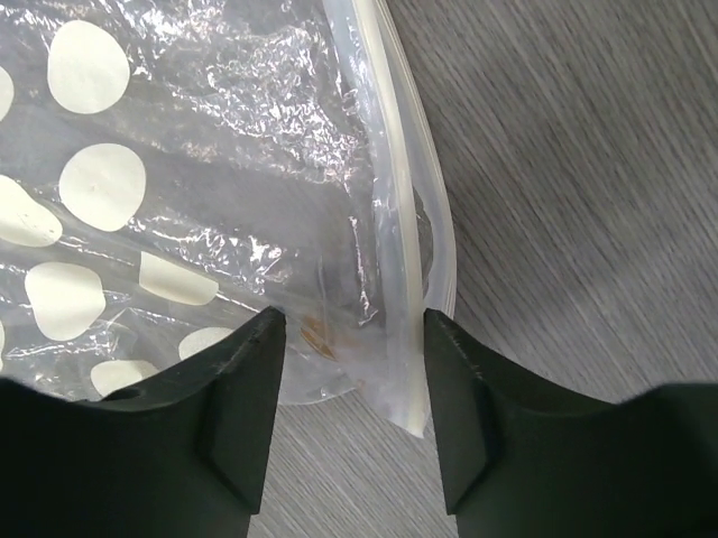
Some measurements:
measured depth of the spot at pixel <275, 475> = 8.0 inches
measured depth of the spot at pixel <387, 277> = 5.3 inches
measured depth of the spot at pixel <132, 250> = 5.6 inches
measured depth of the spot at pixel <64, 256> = 5.8 inches
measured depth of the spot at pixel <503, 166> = 6.1 inches
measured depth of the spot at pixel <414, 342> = 5.6 inches
